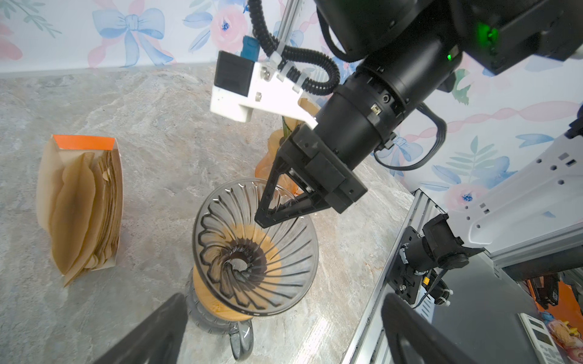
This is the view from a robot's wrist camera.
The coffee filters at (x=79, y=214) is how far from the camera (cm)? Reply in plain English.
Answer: The distance between the lens and the coffee filters at (x=79, y=214) is 23.8 cm.
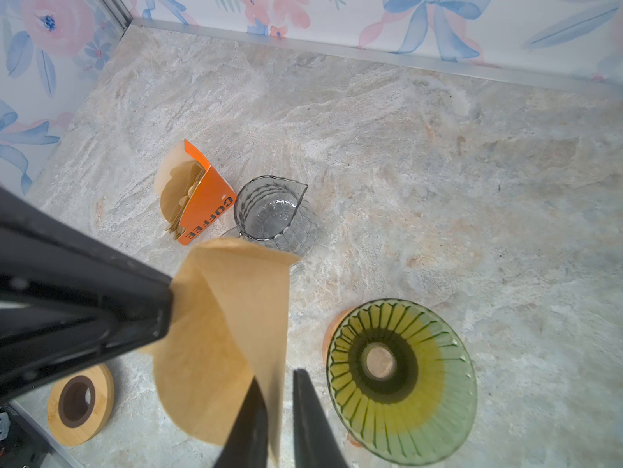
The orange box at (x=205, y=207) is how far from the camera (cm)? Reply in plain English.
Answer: The distance between the lens and the orange box at (x=205, y=207) is 34.9 cm.
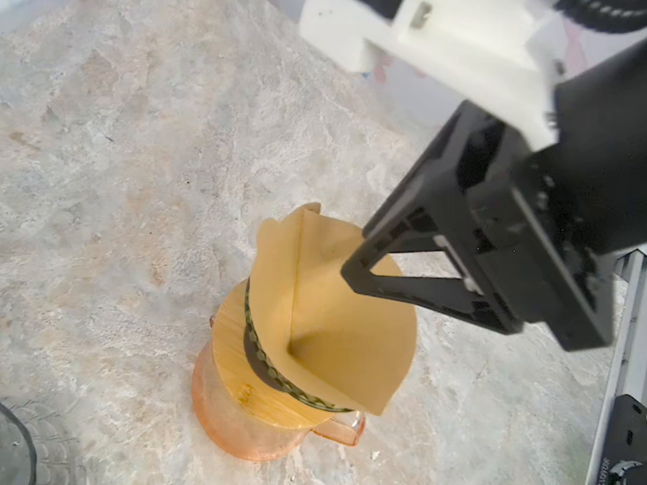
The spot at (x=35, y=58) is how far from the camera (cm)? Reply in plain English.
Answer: The distance between the lens and the spot at (x=35, y=58) is 44.1 cm.
